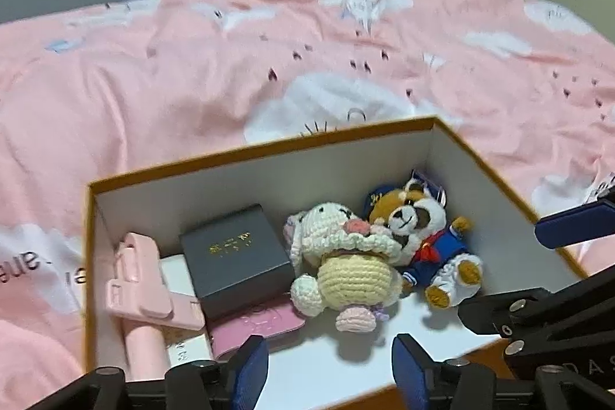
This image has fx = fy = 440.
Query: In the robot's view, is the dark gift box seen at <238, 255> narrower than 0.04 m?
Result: no
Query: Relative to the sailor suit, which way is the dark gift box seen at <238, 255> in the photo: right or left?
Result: left
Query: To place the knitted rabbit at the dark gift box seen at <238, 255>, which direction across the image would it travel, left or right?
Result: left
